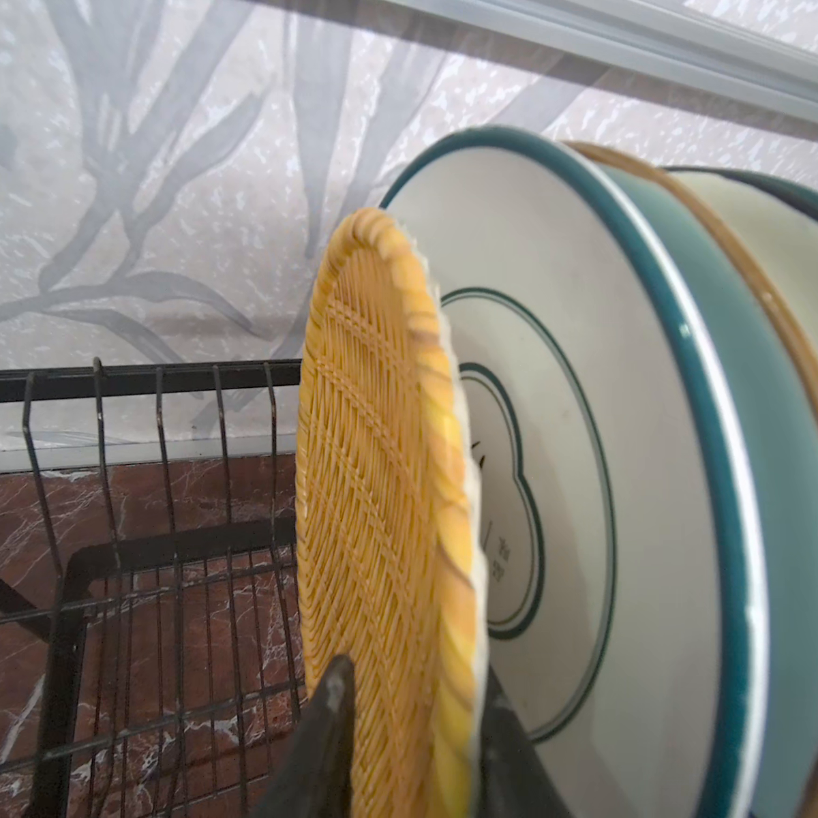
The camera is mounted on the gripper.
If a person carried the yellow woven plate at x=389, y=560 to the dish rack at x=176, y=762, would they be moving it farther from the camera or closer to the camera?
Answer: Farther.
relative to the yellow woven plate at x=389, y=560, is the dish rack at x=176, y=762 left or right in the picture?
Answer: Left.
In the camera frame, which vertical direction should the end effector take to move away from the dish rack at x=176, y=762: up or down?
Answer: Up.
